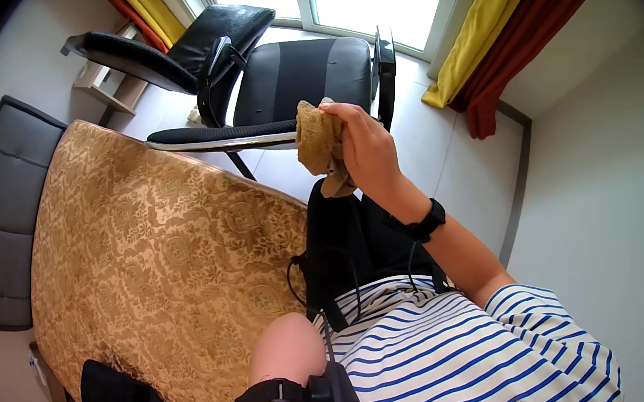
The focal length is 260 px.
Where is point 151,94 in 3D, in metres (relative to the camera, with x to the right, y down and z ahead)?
(-1.141, -0.754, 1.330)

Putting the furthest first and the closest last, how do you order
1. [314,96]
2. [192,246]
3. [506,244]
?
[506,244] → [314,96] → [192,246]

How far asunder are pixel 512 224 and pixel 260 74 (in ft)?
3.96

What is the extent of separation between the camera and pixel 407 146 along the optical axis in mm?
1131

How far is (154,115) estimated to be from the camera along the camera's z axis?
1336 millimetres

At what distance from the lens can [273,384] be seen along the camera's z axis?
16.5 cm

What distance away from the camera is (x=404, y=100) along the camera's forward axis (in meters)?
1.20

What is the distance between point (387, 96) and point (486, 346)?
22.30 inches

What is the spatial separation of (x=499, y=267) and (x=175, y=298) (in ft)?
2.63

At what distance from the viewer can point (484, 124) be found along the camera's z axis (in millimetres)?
1016

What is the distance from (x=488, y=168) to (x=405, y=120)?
0.47 meters

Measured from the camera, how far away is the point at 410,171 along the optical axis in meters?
1.11

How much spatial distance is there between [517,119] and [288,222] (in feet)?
4.22

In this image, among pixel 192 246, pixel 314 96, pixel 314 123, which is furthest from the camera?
pixel 314 96

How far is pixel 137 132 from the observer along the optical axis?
1388mm

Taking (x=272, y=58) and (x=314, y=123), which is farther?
(x=272, y=58)

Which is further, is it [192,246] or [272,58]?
[272,58]

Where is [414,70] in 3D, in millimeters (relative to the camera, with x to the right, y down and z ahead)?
(490, -739, 1217)

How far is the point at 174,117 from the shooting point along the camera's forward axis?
1.28 m

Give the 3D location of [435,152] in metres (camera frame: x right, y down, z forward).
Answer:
(0.517, -0.234, 1.086)

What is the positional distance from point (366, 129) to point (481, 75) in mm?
889

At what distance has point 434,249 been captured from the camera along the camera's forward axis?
0.32 meters
